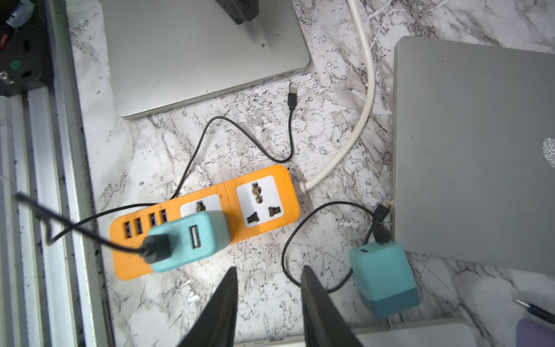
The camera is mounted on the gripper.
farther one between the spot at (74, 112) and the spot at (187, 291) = The spot at (74, 112)
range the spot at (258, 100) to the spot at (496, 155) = 24.9 cm
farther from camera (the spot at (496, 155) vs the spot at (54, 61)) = The spot at (54, 61)
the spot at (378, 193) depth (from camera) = 19.9 cm
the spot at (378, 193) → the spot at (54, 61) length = 39.1 cm
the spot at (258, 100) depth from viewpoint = 21.7 cm
